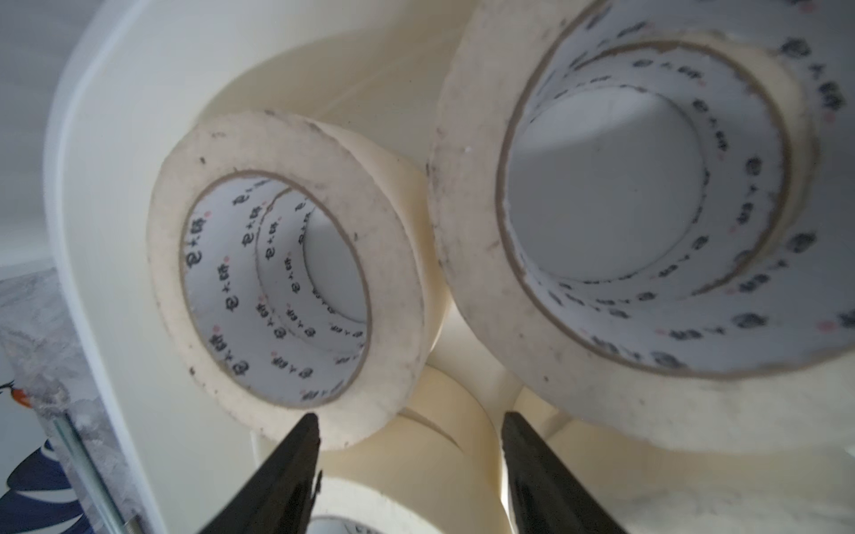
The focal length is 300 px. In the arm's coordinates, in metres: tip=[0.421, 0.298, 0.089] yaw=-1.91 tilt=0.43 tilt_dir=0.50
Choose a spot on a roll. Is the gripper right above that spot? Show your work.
Roll: at (301, 292)
Where the gripper would land: (458, 338)
Gap right in the picture ~ -0.088 m
Gap up in the picture ~ 0.021 m
Picture right, in the arm's axes = (cos(yaw), sin(yaw)) = (cos(-1.91), sin(-1.91)) = (-0.333, -0.943)
Picture up, in the arm's axes = (-sin(yaw), cos(yaw)) = (0.943, -0.333)
Move = gap right * picture right + gap up * picture up = -0.088 * (-0.333, -0.943) + 0.021 * (0.943, -0.333) = (0.049, 0.076) m
Target = tip + move = (0.421, 0.298) + (0.049, 0.076) = (0.470, 0.374) m
Length of the move = sqrt(0.049**2 + 0.076**2) = 0.090 m
Lined up (within 0.02 m)? 0.090 >= 0.02, so no
